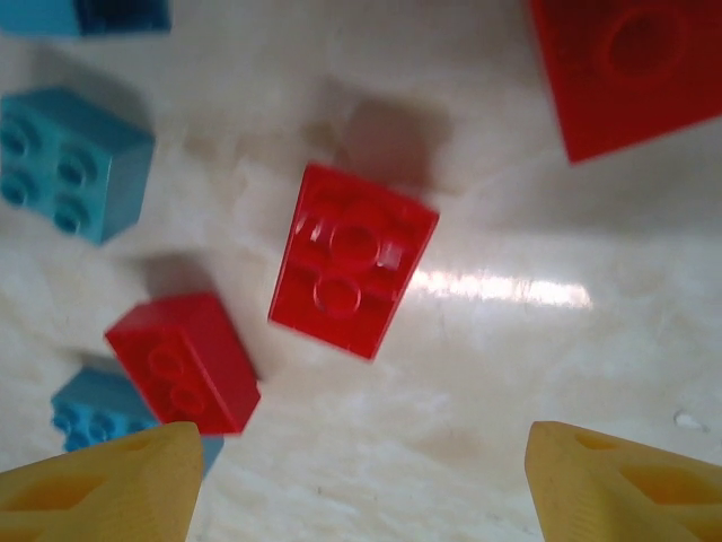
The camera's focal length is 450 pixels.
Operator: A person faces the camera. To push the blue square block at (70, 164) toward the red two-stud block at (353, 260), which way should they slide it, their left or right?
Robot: left
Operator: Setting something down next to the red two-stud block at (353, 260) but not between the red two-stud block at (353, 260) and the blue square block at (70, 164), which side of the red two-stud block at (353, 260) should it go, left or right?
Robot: right
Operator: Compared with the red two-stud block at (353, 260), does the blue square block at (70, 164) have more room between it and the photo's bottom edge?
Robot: yes
